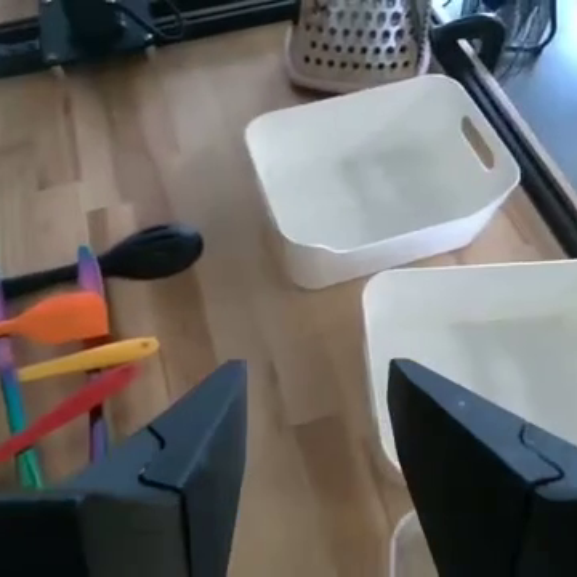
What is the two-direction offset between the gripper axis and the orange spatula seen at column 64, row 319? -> 0.173 m left and 0.107 m down.
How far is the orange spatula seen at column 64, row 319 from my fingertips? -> 0.337 m.
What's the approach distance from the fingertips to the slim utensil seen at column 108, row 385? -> 0.230 m.
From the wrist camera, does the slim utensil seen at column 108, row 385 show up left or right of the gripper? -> Left.
